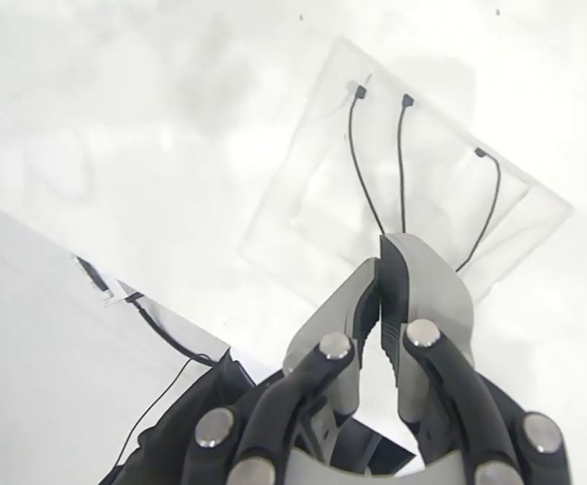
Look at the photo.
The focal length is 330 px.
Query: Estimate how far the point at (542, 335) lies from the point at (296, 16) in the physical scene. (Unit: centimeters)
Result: Around 18.9 centimeters.
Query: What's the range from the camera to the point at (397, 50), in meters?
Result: About 0.130 meters.
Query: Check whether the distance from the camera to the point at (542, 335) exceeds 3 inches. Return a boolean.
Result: true
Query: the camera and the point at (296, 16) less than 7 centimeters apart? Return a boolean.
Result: false
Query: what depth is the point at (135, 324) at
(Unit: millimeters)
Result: 1415 millimeters or so.
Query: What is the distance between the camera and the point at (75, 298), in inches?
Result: Maybe 58.9 inches.
